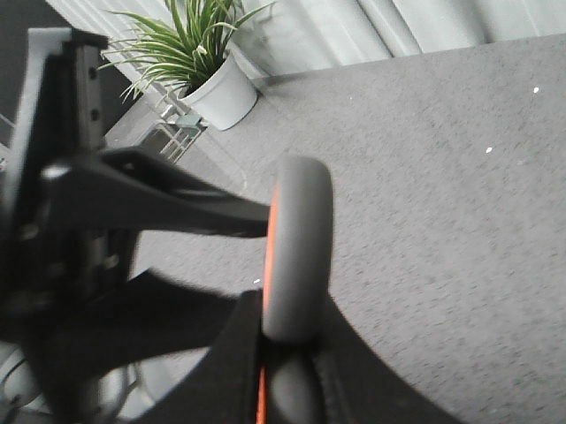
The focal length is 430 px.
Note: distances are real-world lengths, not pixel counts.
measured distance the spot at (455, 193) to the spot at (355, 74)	0.432 m
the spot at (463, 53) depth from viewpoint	0.645 m
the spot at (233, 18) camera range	1.003 m
